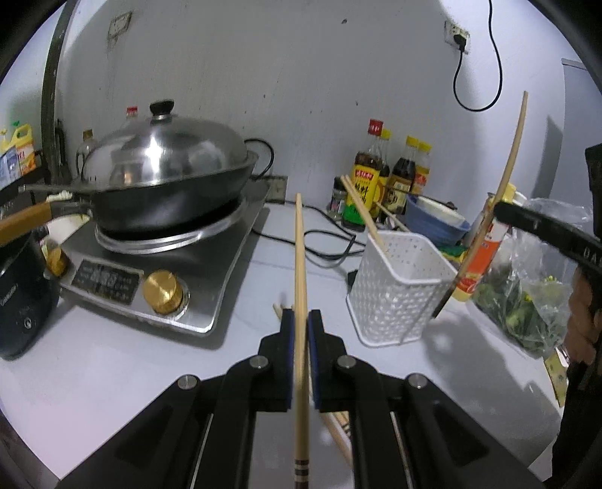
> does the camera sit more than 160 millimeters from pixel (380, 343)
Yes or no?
yes
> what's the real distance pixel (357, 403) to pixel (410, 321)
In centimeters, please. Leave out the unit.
22.8
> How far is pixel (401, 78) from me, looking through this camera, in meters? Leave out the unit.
0.418
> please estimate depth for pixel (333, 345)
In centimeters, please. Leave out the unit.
9.4
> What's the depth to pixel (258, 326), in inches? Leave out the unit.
11.3
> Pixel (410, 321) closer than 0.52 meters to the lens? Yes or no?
yes
